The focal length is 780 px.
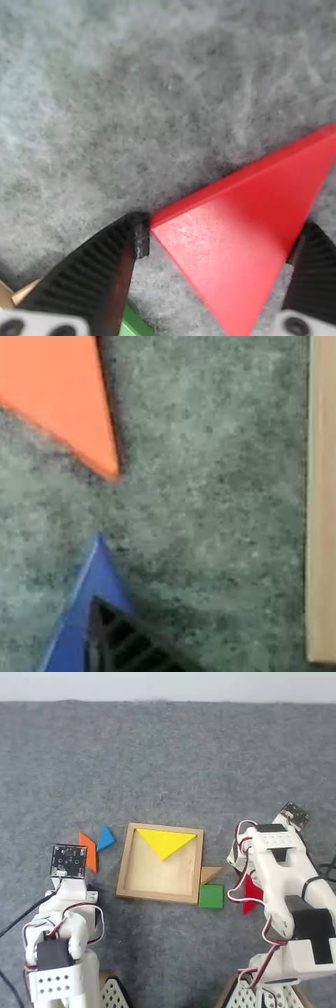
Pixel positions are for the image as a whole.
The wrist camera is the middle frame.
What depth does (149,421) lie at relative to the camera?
6.24 inches

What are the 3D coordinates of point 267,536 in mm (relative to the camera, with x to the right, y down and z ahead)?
(19, 6, 153)

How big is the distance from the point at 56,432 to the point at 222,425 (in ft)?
0.109

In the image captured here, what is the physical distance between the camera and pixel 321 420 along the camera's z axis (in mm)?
153

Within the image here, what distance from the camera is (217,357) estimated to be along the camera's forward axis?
0.162 metres

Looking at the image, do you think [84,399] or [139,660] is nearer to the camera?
[139,660]

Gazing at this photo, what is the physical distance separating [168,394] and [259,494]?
27mm

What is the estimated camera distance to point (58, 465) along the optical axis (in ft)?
0.512

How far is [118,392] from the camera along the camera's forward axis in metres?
0.160

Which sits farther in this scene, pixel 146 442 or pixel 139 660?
pixel 146 442

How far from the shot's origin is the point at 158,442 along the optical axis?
0.517 feet

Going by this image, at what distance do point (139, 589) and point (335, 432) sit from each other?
4.7 centimetres

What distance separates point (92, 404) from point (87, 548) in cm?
2.8

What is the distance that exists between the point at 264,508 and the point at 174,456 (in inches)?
0.80

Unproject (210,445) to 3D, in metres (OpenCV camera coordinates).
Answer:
(0.008, -0.011, 0.158)

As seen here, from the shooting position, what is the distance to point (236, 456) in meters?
0.157

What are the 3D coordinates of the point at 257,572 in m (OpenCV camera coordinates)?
(0.017, 0.013, 0.151)

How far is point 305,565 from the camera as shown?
15.2 centimetres

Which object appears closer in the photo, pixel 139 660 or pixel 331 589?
pixel 139 660

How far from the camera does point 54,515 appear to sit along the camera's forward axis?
0.503 feet
